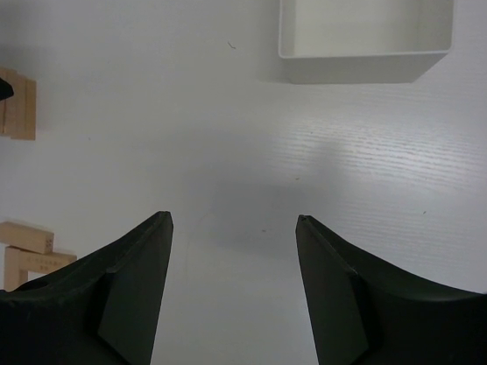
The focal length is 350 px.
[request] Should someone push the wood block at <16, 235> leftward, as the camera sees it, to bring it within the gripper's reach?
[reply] no
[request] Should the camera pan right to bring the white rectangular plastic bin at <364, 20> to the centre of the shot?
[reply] yes
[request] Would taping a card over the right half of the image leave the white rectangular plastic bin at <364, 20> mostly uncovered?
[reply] no
